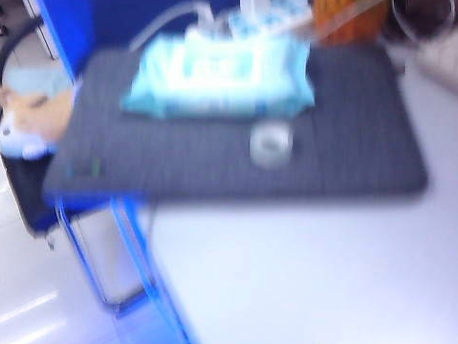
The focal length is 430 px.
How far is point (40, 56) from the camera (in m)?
2.468
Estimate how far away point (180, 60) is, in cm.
56.8
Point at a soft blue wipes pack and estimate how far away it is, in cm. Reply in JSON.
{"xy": [191, 77], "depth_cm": 54.2}
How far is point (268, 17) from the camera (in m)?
0.684
